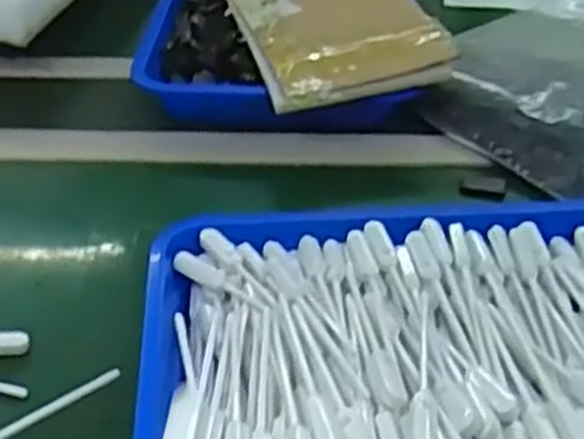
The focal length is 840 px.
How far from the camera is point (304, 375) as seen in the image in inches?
19.25

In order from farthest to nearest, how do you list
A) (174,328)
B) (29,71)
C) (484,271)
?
(29,71) → (484,271) → (174,328)

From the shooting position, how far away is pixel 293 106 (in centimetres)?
70.7

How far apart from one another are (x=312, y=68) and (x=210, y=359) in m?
0.334

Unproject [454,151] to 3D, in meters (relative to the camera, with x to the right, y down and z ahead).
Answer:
(0.146, -0.060, 0.759)

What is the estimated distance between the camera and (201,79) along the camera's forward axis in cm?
79.6

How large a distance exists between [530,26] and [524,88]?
208mm

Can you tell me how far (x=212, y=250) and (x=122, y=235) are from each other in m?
0.189

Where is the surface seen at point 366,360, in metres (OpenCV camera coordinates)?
(0.044, 0.084, 0.497)

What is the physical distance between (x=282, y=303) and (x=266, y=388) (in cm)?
7.2

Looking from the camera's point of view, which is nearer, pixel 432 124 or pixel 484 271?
pixel 484 271

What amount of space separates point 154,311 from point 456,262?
0.212 m

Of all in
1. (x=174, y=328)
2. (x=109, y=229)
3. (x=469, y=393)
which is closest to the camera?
(x=469, y=393)

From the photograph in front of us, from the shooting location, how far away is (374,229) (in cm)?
60.5

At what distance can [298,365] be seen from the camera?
0.496 m

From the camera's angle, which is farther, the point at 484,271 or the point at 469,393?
the point at 484,271

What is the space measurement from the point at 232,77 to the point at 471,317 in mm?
359

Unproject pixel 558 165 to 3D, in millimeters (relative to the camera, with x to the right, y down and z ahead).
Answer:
(223, -45, 708)

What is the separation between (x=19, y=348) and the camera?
55.9 centimetres

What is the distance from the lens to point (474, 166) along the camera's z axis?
29.27 inches

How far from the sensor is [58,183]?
2.574ft

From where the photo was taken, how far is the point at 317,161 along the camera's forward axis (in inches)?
31.09

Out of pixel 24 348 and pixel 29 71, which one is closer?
pixel 24 348
